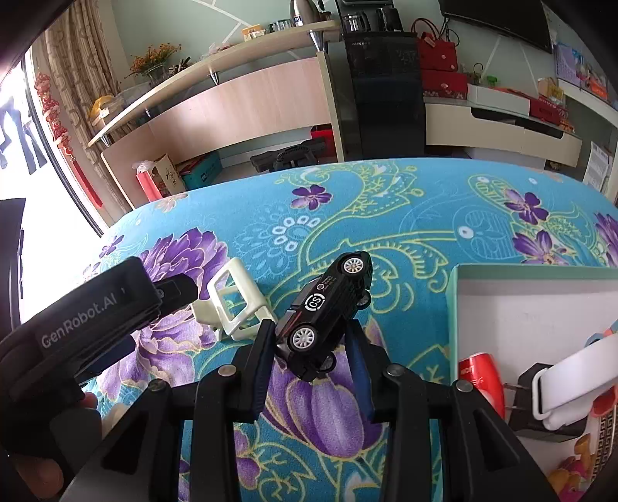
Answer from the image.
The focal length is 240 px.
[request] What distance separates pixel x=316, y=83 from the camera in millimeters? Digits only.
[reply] 944
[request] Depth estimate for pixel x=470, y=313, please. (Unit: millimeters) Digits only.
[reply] 128
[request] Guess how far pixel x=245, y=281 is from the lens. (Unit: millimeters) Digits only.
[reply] 152
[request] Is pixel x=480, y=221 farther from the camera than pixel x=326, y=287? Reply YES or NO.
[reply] YES
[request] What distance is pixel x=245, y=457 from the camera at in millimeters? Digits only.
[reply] 102
